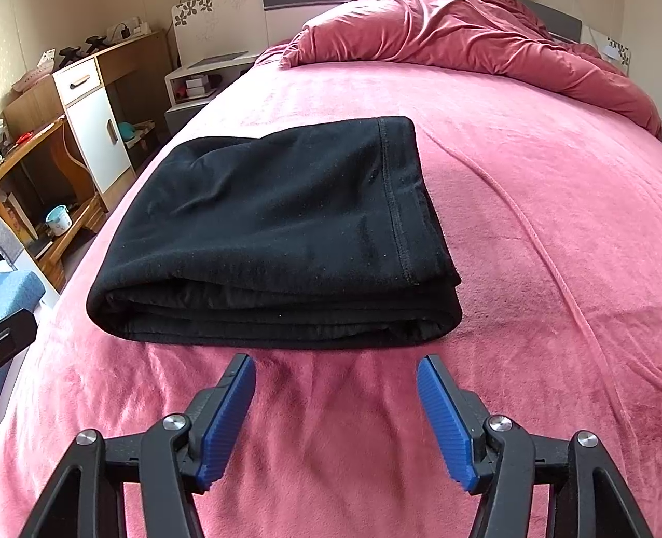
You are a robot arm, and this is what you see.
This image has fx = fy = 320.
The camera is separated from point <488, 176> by 36.5 cm.
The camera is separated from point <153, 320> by 24.4 cm.
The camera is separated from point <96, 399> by 21.9 cm.
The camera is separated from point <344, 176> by 27.1 cm.
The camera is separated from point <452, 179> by 37.3 cm.
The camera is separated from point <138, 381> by 23.5 cm.
